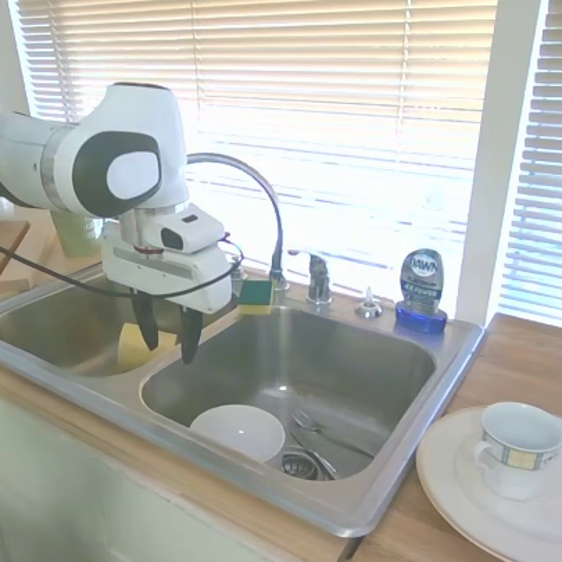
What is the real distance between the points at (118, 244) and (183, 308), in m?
0.122
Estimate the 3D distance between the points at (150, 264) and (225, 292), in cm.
10.7
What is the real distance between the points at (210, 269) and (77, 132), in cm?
20.1
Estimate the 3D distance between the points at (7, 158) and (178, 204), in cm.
18.4
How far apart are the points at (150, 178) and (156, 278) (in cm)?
15.5
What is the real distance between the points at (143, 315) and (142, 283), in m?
0.057
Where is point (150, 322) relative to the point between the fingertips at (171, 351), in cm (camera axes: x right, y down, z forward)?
-2.9, -4.0, 0.2
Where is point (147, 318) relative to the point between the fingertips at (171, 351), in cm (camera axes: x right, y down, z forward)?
-3.2, -4.6, -0.5
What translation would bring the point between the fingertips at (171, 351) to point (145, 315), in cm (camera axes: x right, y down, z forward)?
-3.4, -5.0, -1.0
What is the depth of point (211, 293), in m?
0.632
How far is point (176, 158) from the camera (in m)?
0.612
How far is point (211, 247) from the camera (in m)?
0.641
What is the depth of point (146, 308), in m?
0.741
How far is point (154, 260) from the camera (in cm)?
67.5
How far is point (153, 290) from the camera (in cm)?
69.5
